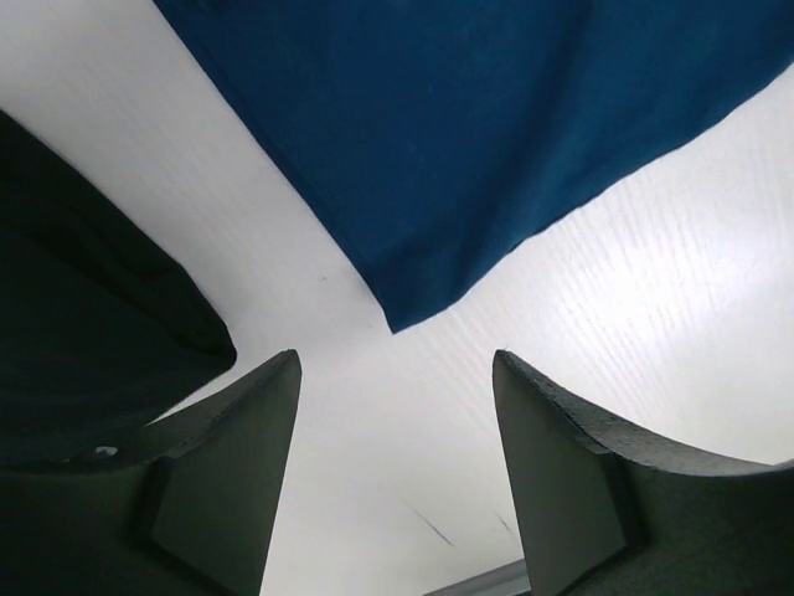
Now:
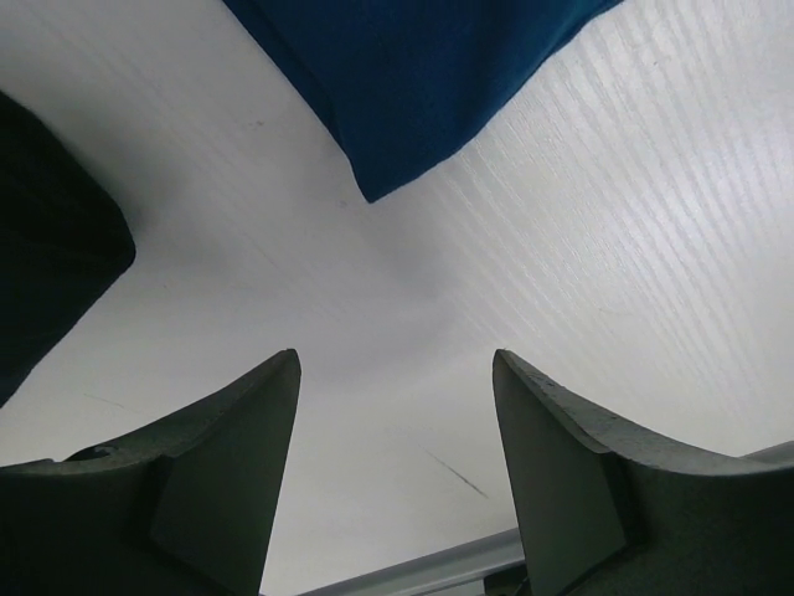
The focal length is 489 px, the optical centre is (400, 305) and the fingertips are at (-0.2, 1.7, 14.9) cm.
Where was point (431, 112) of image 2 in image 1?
[436, 286]
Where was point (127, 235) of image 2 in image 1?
[230, 343]
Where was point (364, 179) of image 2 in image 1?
[391, 319]
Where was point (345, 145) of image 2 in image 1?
[379, 298]
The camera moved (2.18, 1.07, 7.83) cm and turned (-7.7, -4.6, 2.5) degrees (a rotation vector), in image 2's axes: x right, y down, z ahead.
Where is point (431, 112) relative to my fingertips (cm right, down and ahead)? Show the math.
Same point in image 1: (436, 286)
Lens distortion: small
Corrected for the turn = (436, 286) rotated by (7.7, 4.6, -2.5) degrees = (474, 216)
Parallax in y = 216 - 112 = 104 px
Pixels from centre = 216 - 305 = -89 px
Depth = (focal length * move down - pixels from centre * move ahead) / parallax = (489 * 1.07 - (-89) * 7.83) / 104 = (523.23 - (-696.87)) / 104 = 1220.1 / 104 = 11.7 cm
Right of the camera = (x - centre x) * depth / focal length = (431 - 400) * 11.7 / 489 = 0.7 cm
Down from the camera = (y - centre y) * depth / focal length = (112 - 305) * 11.7 / 489 = -4.6 cm
From the fingertips = (right, down, depth) - fingertips = (0.7, -4.6, 11.7) - (-0.2, 1.7, 14.9) = (0.9, -6.3, -3.2) cm
Between the fingers? no
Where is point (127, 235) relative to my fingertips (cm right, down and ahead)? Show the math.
Same point in image 1: (230, 343)
Lens distortion: small
Corrected for the turn = (230, 343) rotated by (7.7, 4.6, -2.5) degrees = (274, 283)
Parallax in x = 274 - 127 = 147 px
Pixels from centre = 274 - 400 = -126 px
Depth = (focal length * move right - pixels from centre * move ahead) / parallax = (489 * 2.18 - (-126) * 7.83) / 147 = (1066.02 - (-986.58)) / 147 = 2052.6 / 147 = 14.0 cm
Right of the camera = (x - centre x) * depth / focal length = (127 - 400) * 14.0 / 489 = -7.8 cm
Down from the camera = (y - centre y) * depth / focal length = (235 - 305) * 14.0 / 489 = -2.0 cm
From the fingertips = (right, down, depth) - fingertips = (-7.8, -2.0, 14.0) - (-0.2, 1.7, 14.9) = (-7.6, -3.7, -0.9) cm
Between the fingers? no
